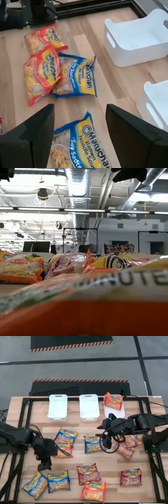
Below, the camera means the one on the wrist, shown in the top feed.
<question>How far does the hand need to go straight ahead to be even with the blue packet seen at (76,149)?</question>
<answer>13.8 cm</answer>
